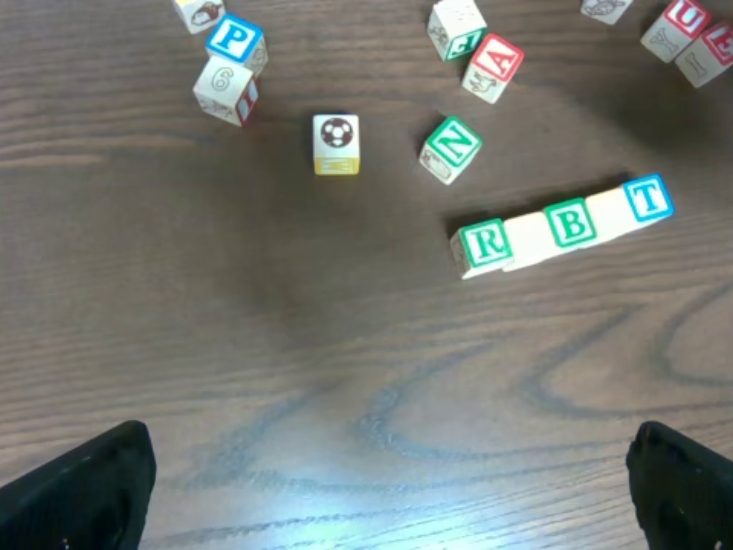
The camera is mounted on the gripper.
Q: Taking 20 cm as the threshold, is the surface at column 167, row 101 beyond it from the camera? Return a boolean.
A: True
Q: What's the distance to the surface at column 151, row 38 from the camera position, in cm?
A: Approximately 36.5 cm.
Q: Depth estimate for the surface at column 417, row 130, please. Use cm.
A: Approximately 36.2 cm.
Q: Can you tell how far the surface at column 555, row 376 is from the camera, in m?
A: Approximately 0.334 m.
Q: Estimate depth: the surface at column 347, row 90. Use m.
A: Approximately 0.366 m.
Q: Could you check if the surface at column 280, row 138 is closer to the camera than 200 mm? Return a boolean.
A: False
